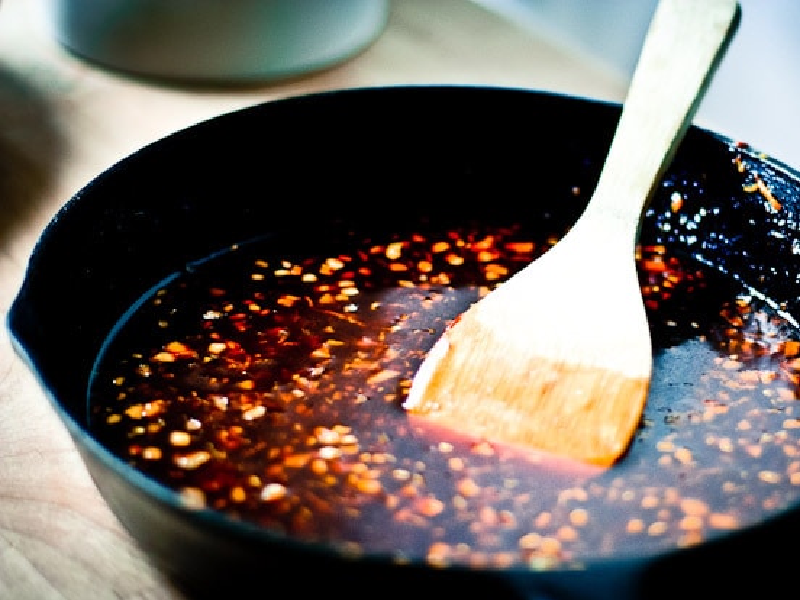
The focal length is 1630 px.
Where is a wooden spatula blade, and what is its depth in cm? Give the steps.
Pixel: (544, 363)
Endpoints: (407, 409), (645, 328)
Size in the image = √((645 − 407)² + (409 − 328)²) = 251 px
Real size ≈ 7.0 cm
Depth = focal length × real size ÷ size in the image = 1630 × 7.0 ÷ 251 = 45.5 cm
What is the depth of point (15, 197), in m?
0.545
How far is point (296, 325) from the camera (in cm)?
48.3
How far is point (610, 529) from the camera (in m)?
0.414
